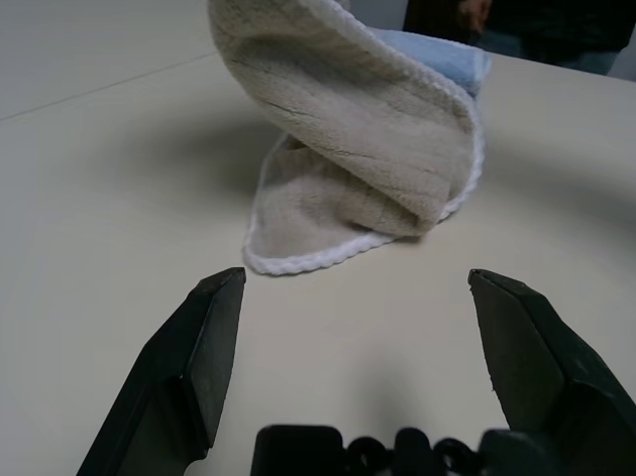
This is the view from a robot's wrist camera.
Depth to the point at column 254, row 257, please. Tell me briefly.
About 23 centimeters.
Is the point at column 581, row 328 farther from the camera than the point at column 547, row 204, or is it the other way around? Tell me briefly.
The point at column 547, row 204 is deeper.
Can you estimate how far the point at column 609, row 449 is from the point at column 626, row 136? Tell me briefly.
Around 49 centimeters.
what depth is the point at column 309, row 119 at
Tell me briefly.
Roughly 21 centimeters.
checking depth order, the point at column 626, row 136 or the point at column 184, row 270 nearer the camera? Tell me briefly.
the point at column 184, row 270
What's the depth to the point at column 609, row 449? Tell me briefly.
Roughly 7 centimeters.
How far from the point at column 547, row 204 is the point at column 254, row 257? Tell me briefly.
24 centimeters
